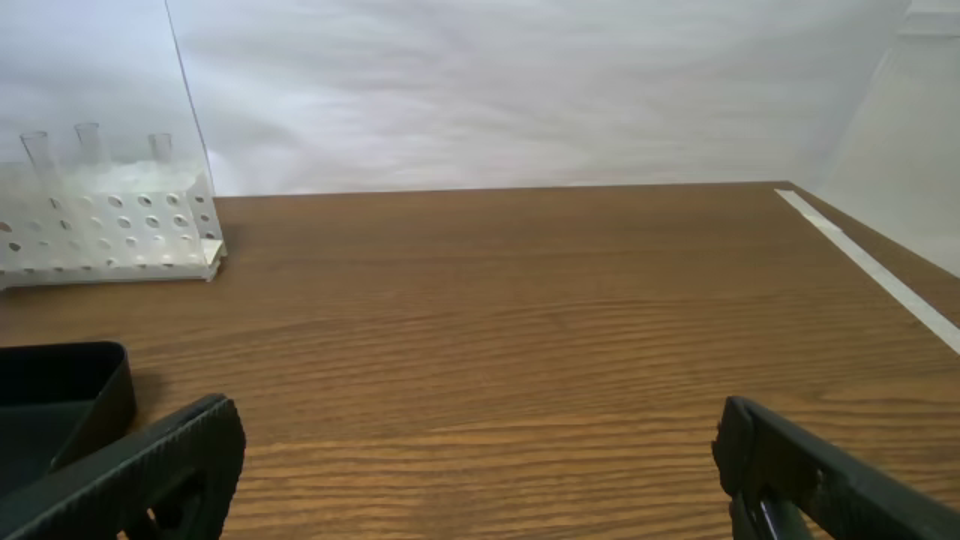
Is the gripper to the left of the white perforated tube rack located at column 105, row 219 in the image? no
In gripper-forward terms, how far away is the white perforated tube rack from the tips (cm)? 27.7 centimeters
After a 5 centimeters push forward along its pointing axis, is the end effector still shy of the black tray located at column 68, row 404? yes
